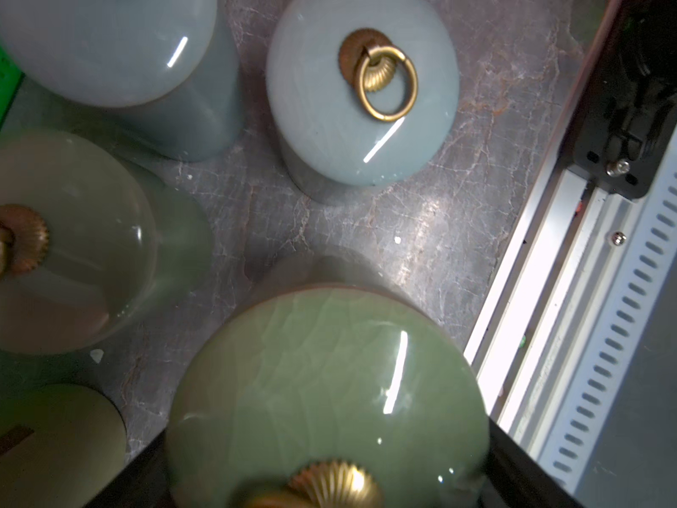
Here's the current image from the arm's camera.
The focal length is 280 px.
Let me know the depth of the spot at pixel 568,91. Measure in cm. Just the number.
22.0

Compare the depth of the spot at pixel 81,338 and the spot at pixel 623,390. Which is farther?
spot at pixel 623,390

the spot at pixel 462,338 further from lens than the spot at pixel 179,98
Yes.

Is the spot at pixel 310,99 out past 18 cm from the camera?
No.

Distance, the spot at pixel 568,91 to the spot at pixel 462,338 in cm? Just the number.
19.2

